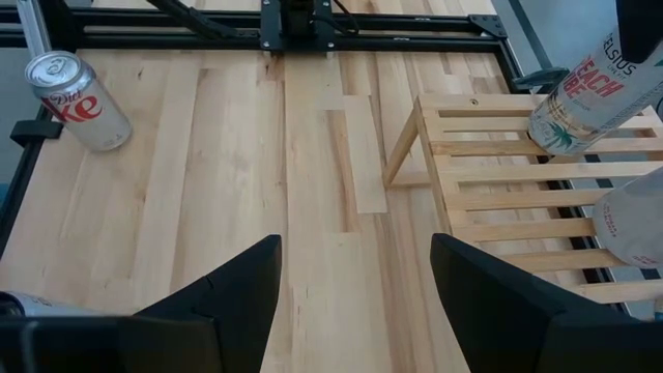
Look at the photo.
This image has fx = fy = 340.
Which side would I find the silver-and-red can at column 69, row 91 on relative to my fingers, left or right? left
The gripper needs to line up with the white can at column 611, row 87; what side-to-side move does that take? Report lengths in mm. right: 191
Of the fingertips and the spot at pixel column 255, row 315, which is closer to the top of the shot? the fingertips
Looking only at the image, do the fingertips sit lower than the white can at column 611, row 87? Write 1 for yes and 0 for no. 1
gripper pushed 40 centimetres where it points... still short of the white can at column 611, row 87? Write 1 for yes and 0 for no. 0
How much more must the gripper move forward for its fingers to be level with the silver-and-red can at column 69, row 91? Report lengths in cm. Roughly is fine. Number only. 29
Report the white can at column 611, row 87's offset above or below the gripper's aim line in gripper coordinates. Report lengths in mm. up: 40
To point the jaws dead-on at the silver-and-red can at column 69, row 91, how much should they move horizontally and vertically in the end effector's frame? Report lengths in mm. left: 298 / up: 27
